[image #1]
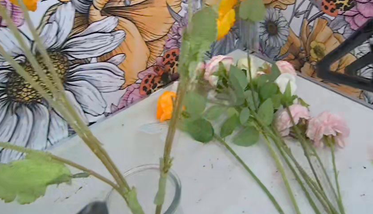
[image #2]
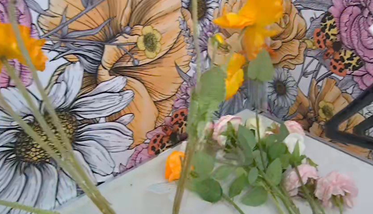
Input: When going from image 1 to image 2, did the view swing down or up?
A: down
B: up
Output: B: up
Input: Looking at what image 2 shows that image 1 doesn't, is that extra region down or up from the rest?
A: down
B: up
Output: B: up
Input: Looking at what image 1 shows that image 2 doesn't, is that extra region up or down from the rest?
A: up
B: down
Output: B: down
